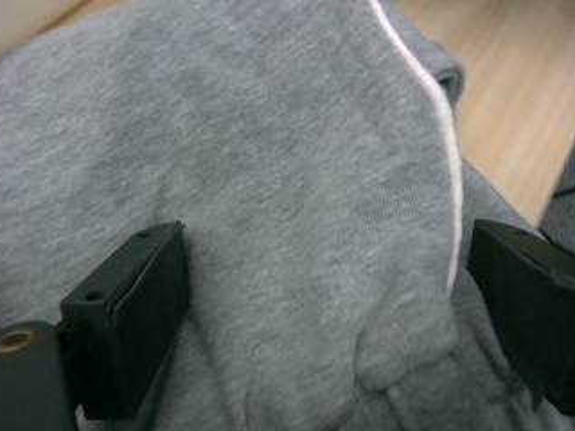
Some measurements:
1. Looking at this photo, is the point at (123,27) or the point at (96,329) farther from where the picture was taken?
the point at (123,27)
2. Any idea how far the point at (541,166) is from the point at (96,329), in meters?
Straight line: 0.154 m.
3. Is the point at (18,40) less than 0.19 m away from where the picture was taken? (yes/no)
yes
